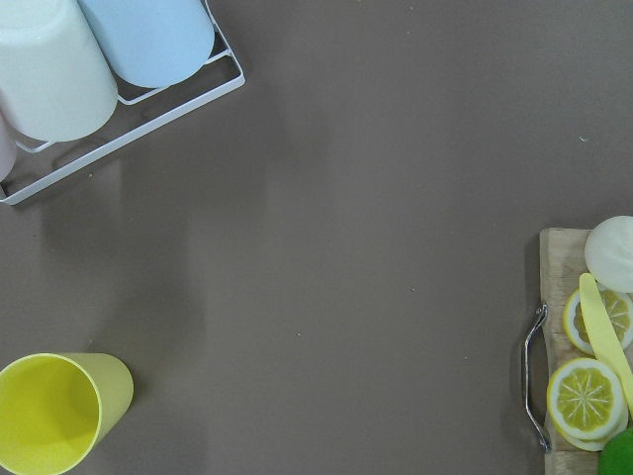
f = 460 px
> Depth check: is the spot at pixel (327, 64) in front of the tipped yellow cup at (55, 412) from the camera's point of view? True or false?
False
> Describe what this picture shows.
A view of a brownish-grey surface with a yellow cup at the lower left, a white rack holding pastel cups at the upper left, and a wooden board with lemon slices and other items at the right.
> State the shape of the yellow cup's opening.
The yellow cup's opening is round.
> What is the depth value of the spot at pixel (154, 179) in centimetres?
About 39.1 cm
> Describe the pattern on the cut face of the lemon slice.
Segments radiating from the center
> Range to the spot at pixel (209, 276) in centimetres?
About 38.2 cm
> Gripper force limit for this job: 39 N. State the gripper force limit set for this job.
39 N
